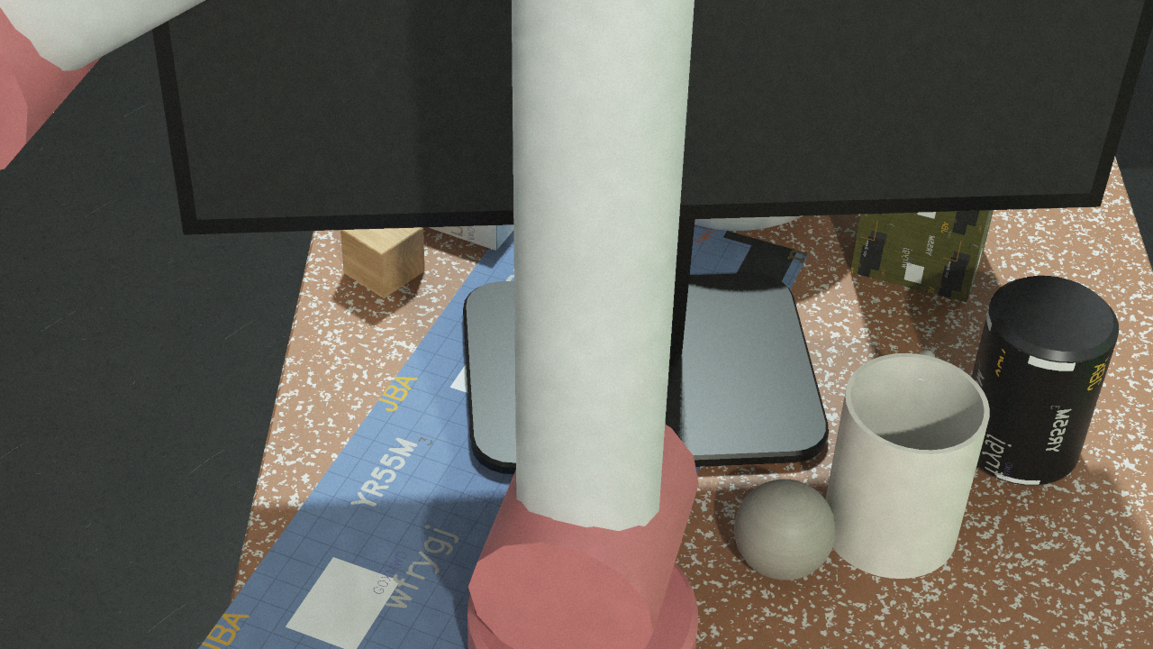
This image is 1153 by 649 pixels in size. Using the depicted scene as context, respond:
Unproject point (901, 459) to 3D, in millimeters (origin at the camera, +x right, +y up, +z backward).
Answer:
(174, -72, -946)

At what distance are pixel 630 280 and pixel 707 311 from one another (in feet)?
1.371

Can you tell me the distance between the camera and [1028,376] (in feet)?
3.301

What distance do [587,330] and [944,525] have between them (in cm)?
32.1

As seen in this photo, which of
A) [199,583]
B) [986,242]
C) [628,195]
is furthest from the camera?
[199,583]

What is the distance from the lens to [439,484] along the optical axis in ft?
3.450

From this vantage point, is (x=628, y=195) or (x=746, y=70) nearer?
(x=628, y=195)

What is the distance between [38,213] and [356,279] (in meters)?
1.600

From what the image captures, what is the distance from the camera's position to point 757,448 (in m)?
1.068

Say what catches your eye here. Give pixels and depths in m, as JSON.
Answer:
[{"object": "can", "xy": [1041, 376], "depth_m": 1.002}, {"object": "mug", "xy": [898, 485], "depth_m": 0.959}]

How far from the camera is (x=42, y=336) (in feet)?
8.000

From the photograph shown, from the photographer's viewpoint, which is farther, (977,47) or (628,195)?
(977,47)

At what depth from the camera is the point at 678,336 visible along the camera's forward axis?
1.117 meters

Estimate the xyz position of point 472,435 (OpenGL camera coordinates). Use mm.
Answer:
(-63, -67, -1070)

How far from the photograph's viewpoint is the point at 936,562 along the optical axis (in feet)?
3.311

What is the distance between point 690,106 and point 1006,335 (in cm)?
22.2

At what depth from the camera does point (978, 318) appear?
3.864ft

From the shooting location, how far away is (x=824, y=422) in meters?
1.086
